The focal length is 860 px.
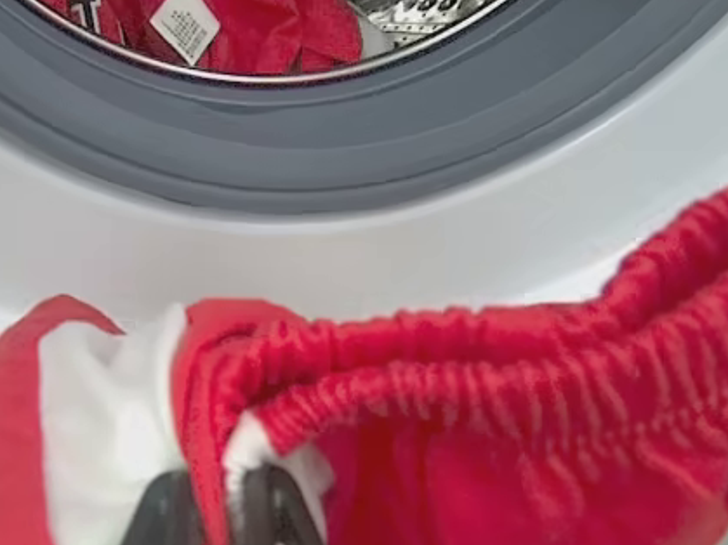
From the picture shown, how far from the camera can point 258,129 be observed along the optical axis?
0.991 ft

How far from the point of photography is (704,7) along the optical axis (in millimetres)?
299

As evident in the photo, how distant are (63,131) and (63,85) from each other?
0.01 m

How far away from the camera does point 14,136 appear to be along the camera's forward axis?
264mm

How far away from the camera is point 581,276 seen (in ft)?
1.19

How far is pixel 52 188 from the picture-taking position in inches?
11.00

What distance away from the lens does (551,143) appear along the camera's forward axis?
323 millimetres

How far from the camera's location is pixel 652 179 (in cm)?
34.4

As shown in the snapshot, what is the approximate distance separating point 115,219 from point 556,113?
0.517ft

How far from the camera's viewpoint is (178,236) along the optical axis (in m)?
0.31

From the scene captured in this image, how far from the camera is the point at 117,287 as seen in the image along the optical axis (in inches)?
12.32

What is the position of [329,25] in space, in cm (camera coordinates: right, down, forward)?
(-1.7, -11.3, 40.3)

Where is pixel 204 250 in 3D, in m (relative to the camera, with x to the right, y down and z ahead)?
(-0.059, -0.008, 0.313)

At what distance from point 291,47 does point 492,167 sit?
0.12m

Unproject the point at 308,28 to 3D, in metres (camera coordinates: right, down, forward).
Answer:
(-0.026, -0.110, 0.397)
